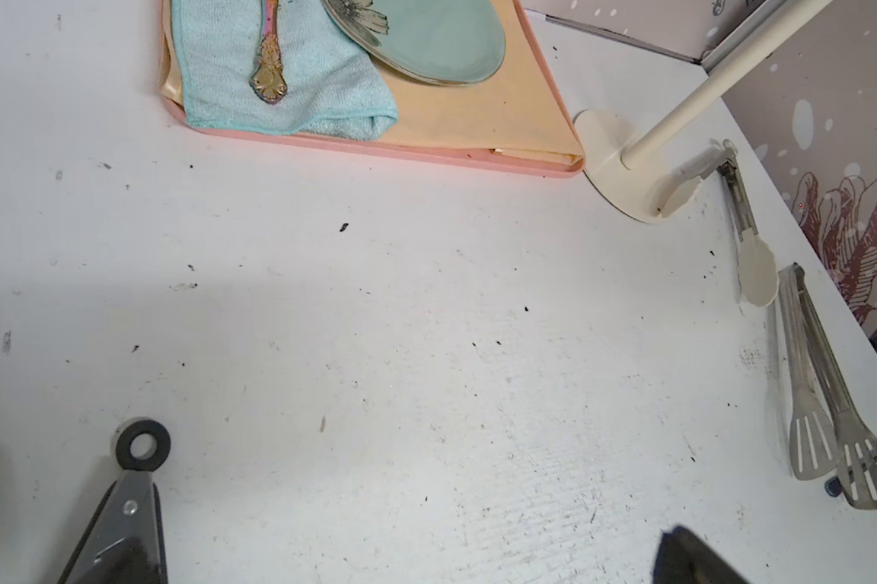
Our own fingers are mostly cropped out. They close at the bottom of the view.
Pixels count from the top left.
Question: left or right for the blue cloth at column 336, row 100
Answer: Left.

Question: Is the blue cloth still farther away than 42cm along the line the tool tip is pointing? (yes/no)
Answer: No.

